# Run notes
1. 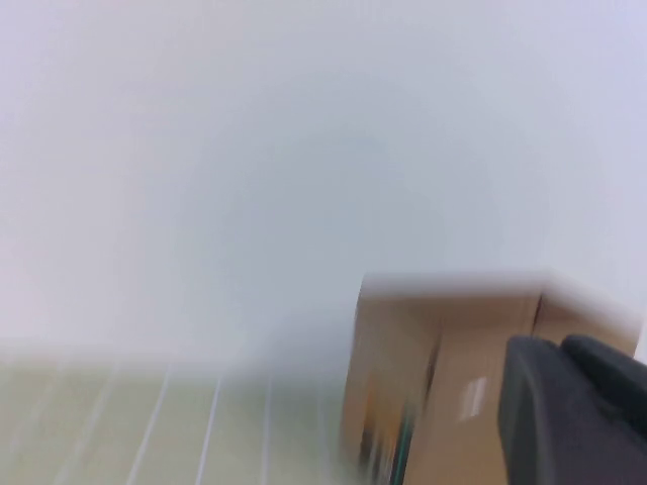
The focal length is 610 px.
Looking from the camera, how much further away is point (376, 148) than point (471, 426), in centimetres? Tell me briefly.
Looks like 11.4 cm.

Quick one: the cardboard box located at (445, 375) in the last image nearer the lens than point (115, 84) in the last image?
Yes.

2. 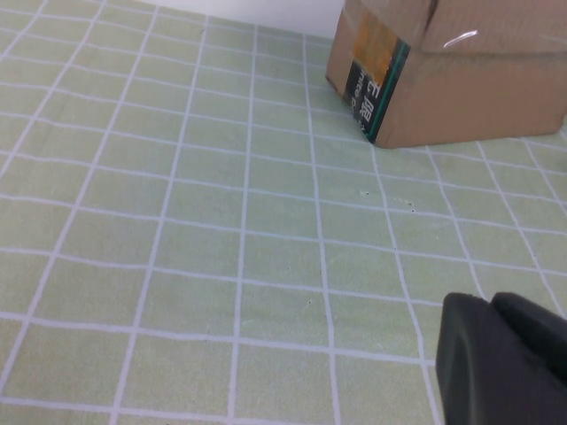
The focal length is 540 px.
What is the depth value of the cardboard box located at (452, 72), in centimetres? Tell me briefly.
It's about 38.1 cm away.

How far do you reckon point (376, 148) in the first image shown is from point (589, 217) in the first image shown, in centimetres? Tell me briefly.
It comes to 21.9 cm.

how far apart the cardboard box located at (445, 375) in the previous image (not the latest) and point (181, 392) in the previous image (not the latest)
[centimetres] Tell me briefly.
roughly 28.5 cm

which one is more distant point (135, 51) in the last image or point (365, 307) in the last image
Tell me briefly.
Point (135, 51) in the last image, it's more distant.

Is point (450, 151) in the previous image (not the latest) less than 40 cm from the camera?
No.

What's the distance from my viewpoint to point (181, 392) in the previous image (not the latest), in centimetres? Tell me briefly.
The camera is 58.6 cm from point (181, 392) in the previous image (not the latest).

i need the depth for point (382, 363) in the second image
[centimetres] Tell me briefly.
The depth is 26.6 cm.

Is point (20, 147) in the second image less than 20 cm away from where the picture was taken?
No.

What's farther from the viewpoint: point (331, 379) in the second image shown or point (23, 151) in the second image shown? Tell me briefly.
Probably point (23, 151) in the second image shown.

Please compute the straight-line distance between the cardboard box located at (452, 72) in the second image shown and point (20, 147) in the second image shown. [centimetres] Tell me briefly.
Looks like 29.2 cm.

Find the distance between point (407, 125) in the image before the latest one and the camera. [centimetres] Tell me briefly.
The depth is 53.8 cm.

